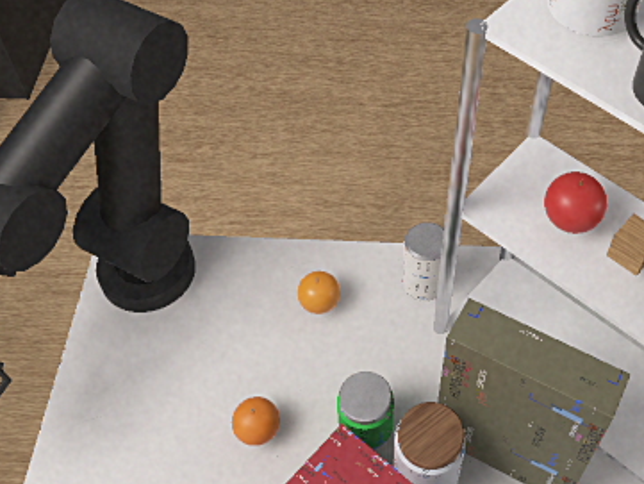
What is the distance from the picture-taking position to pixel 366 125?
105.48 inches

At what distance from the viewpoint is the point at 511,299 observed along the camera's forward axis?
51.36 inches

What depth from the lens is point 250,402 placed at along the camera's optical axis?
3.911ft

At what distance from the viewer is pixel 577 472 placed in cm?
104.5

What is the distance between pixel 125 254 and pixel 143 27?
343 millimetres

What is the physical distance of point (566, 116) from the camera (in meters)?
2.661

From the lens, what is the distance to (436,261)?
1227 mm

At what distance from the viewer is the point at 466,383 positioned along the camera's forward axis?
3.353 feet

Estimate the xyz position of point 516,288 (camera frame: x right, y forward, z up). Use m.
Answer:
(0.299, 1.314, -0.072)

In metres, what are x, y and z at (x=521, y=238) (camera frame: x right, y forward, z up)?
(0.238, 1.012, 0.004)

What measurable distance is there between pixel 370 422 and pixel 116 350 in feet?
1.327

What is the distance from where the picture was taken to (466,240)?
2.428 meters

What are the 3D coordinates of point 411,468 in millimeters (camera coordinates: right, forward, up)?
(110, 1061, -271)

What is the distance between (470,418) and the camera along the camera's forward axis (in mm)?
1094
